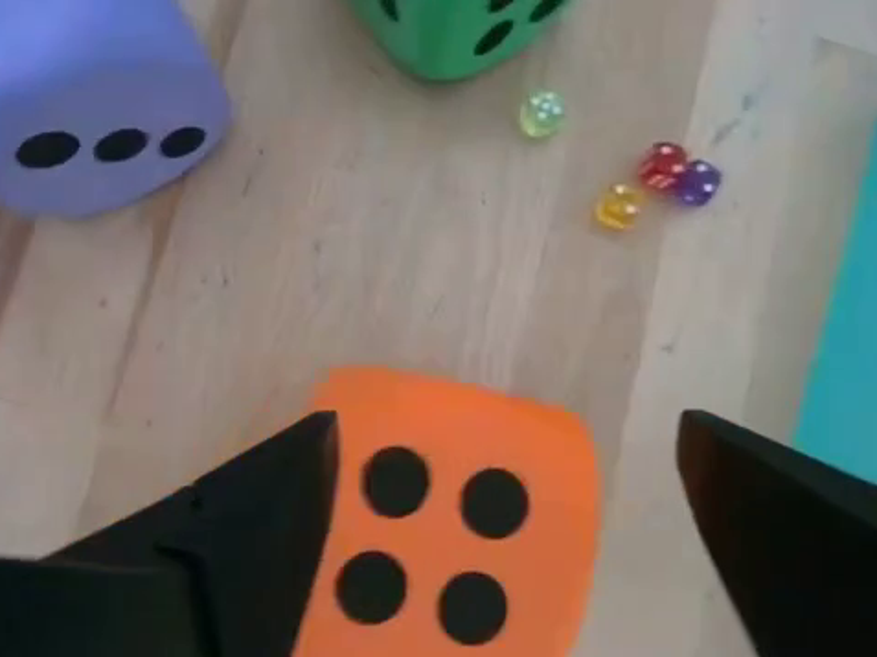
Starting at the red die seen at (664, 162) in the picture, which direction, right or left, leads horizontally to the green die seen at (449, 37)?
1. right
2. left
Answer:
2
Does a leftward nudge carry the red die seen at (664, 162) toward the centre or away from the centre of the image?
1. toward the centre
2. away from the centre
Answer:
1
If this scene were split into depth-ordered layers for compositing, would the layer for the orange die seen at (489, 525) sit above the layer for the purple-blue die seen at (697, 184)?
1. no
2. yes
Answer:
2
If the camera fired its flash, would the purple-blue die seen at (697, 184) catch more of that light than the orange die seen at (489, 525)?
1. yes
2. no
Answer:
2
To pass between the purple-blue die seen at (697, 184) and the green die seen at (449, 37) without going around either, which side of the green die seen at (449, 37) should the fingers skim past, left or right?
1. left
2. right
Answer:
2
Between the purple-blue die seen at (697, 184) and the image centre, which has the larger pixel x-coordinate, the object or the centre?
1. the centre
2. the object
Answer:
2
